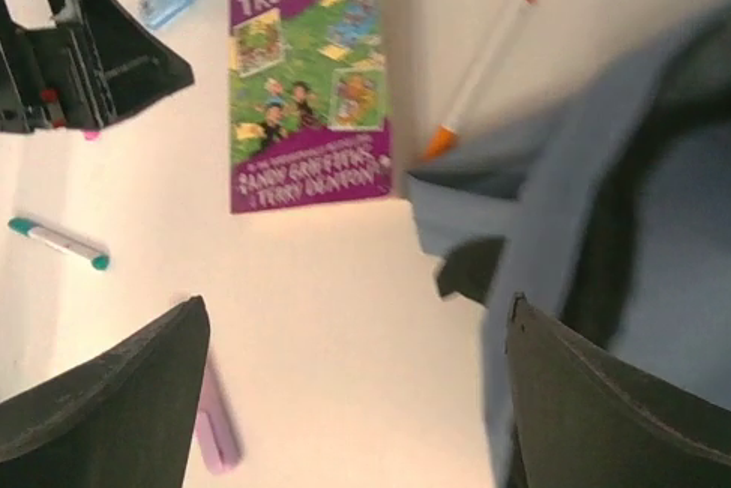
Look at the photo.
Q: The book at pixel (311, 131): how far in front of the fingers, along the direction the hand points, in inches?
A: 9.0 inches.
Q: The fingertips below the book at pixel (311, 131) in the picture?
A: Yes.
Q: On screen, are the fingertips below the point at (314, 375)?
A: No.
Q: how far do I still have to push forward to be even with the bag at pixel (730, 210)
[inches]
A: 5.2 inches.
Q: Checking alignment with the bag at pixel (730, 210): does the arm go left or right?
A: Right.
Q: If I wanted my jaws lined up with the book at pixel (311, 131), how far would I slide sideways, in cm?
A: Left 3.0 centimeters.
